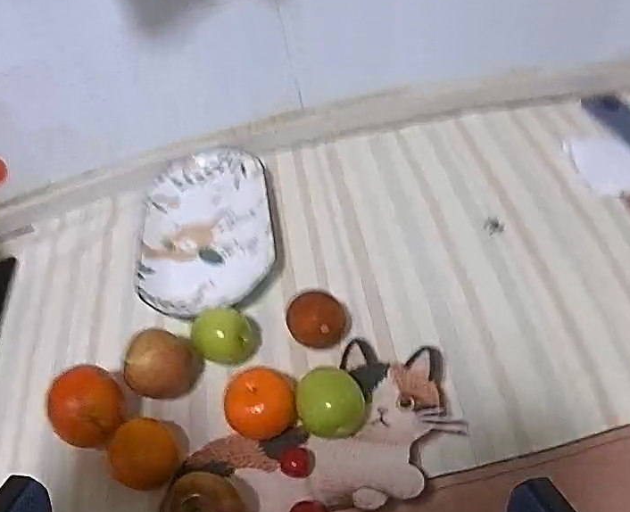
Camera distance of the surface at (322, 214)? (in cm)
64 cm.
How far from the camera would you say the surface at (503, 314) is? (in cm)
I'd estimate 51 cm.
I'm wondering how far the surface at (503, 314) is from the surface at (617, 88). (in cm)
My estimate is 48 cm.
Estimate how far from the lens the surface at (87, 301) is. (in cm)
That's 61 cm.
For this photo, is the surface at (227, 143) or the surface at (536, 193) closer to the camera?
Looks like the surface at (536, 193).
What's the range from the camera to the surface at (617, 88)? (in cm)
73 cm.
